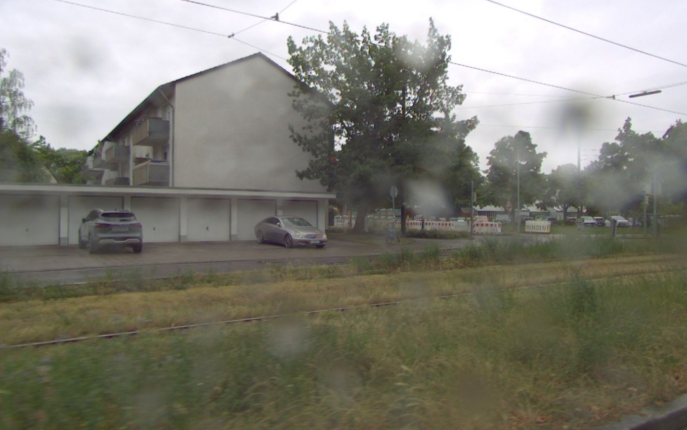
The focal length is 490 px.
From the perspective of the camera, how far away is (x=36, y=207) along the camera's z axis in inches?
788

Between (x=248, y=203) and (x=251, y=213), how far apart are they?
510mm

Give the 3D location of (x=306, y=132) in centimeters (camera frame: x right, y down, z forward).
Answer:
(-269, -567, 3451)

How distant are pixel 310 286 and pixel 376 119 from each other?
21.8m

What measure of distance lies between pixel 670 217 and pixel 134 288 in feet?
203

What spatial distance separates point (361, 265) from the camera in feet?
43.2

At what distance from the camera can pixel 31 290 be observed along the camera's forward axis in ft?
27.8

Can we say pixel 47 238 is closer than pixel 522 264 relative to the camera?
No

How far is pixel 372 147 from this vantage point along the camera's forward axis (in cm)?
2928

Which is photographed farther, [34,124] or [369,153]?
[34,124]

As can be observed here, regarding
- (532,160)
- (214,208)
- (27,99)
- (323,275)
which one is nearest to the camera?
(323,275)

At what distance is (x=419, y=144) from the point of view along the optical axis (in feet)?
87.1

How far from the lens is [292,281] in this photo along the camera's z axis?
34.5 ft

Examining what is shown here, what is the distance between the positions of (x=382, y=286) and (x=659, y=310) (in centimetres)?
457

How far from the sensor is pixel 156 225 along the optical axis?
2302 centimetres

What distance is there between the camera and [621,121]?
4746 centimetres

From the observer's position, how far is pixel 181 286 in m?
9.80

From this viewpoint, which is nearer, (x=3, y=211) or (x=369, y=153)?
(x=3, y=211)

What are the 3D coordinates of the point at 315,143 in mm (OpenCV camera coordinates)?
(-2105, -4954, 34878)

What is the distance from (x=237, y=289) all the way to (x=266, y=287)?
2.22ft

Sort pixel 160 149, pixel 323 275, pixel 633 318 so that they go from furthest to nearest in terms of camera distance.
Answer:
pixel 160 149 > pixel 323 275 > pixel 633 318

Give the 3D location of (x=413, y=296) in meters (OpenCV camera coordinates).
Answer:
(1.26, 1.41, 9.01)

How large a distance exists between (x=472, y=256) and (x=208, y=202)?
14.1 metres
